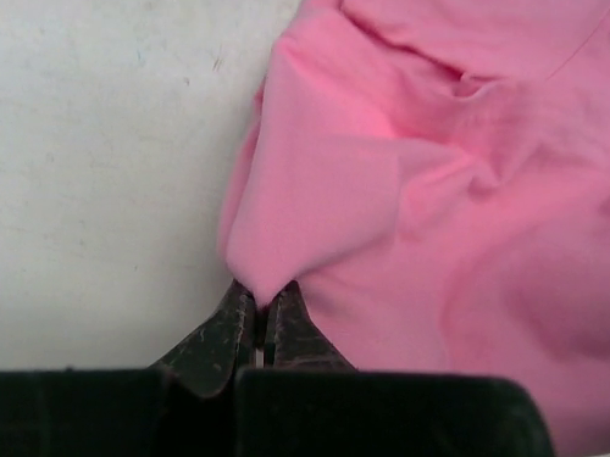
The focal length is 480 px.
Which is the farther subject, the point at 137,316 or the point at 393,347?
the point at 137,316

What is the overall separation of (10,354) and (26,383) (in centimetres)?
23.3

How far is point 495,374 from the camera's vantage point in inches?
7.97

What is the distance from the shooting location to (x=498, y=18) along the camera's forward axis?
0.881 ft

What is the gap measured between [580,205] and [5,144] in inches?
11.30

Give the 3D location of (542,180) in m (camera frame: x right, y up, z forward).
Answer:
(0.117, 0.023, 0.240)

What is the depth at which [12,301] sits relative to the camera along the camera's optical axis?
0.229 metres

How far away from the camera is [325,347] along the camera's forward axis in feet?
0.298

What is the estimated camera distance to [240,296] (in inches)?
4.85

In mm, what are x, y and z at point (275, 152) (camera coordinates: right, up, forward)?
(-13, 32, 204)

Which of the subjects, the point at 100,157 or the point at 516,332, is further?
the point at 100,157

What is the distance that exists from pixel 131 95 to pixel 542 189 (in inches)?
8.46

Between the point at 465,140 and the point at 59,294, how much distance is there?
8.59 inches

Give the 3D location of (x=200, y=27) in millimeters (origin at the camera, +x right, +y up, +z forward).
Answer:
(-57, 109, 260)

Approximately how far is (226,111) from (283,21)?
0.202 feet

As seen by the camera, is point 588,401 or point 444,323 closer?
point 588,401

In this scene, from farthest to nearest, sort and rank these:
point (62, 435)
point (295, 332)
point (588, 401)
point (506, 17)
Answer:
point (506, 17), point (588, 401), point (295, 332), point (62, 435)

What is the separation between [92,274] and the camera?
235 mm

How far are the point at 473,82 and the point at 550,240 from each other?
0.091m

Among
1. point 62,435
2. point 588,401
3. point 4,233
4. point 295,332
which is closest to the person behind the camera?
point 62,435

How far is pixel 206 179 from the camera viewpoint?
0.249m

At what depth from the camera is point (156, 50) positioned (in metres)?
0.255

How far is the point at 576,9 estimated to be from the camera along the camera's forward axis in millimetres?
278
